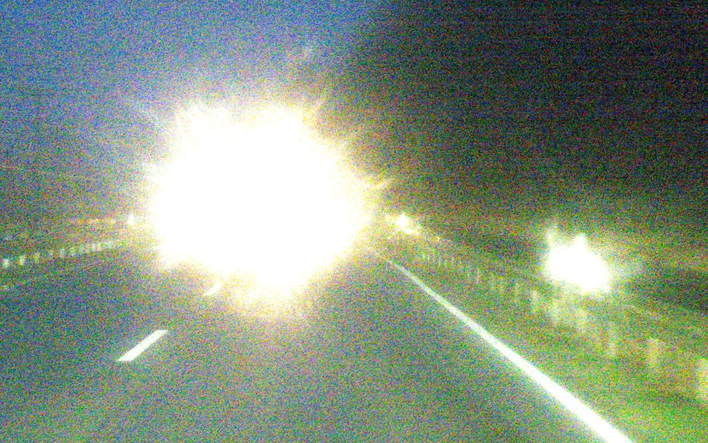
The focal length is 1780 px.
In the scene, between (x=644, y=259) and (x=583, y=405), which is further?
(x=644, y=259)

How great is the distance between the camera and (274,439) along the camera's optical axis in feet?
35.7

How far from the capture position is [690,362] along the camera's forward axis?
15.7 m

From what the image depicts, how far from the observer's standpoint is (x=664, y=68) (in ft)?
114

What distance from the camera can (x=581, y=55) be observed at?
1774 inches

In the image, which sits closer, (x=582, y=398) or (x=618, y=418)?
(x=618, y=418)

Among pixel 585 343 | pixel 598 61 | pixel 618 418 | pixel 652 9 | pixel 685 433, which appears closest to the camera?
pixel 685 433

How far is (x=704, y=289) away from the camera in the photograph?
18389 mm

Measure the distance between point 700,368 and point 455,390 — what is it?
110 inches

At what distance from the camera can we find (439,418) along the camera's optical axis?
12023 mm

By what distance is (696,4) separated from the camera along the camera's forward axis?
93.4 feet

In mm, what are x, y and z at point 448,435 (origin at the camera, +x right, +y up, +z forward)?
(600, -1353, 11285)

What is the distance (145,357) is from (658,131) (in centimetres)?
1658

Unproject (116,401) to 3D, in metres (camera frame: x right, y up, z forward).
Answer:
(-1.75, -1.32, 13.07)

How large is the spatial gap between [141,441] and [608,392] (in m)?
4.42

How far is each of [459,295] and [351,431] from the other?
16016mm

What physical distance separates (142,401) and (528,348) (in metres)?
6.28

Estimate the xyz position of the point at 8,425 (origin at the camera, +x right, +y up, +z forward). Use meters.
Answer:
(-2.18, -1.28, 11.20)

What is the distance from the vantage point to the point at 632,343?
18094 millimetres

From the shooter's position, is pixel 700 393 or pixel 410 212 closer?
pixel 700 393

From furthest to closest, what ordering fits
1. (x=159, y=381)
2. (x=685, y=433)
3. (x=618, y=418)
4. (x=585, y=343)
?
(x=585, y=343) → (x=159, y=381) → (x=618, y=418) → (x=685, y=433)

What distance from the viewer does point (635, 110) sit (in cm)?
3641

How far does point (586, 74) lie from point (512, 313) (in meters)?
23.8
